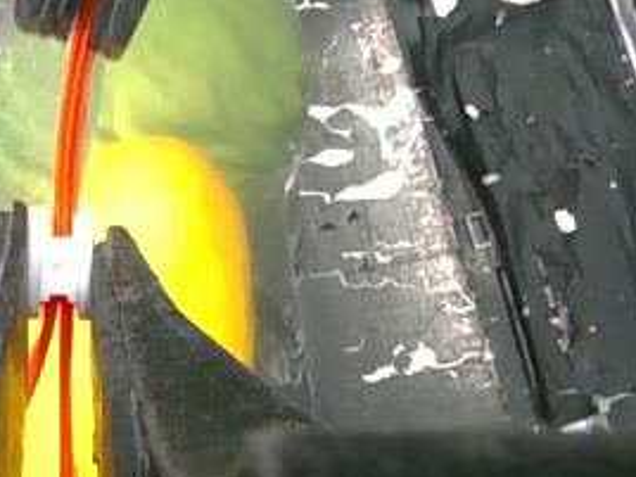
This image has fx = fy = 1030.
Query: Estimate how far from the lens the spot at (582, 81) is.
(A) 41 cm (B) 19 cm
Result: (A)
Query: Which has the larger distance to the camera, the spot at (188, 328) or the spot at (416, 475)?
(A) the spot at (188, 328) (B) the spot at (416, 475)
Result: (A)
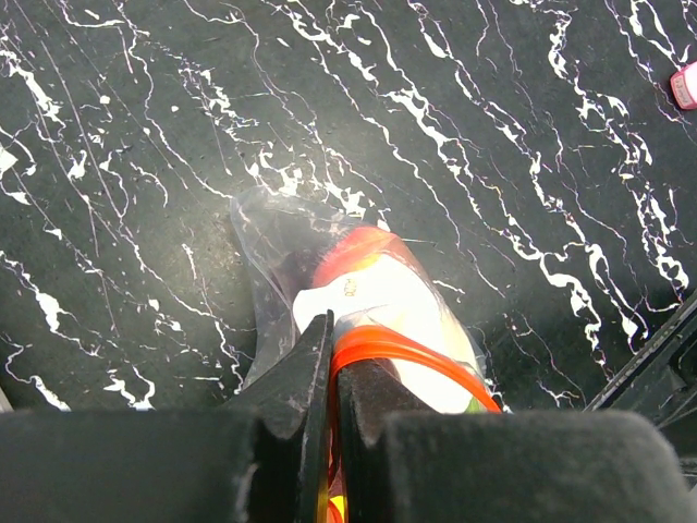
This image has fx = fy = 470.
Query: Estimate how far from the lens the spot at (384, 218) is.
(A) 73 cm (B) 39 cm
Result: (B)
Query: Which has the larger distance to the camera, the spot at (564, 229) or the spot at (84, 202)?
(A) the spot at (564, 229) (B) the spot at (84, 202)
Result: (A)
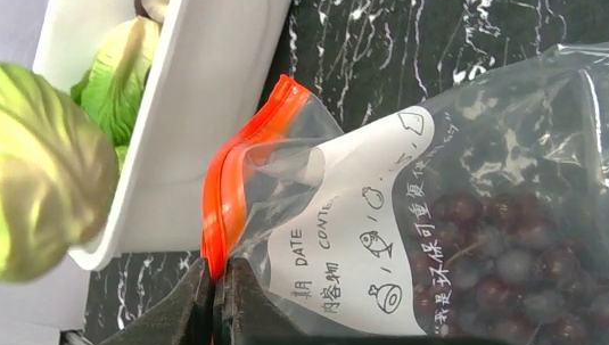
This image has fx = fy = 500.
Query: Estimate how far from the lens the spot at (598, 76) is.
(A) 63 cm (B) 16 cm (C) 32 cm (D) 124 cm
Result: (C)
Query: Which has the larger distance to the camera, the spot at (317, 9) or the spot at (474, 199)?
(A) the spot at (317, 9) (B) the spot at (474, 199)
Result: (A)
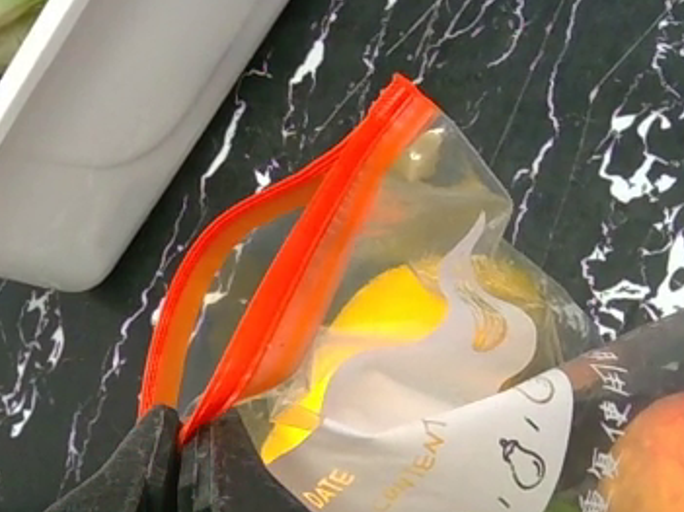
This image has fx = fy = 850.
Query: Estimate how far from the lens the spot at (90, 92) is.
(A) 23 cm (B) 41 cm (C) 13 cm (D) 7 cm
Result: (B)
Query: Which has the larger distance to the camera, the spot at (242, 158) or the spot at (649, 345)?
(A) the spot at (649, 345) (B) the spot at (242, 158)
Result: (B)
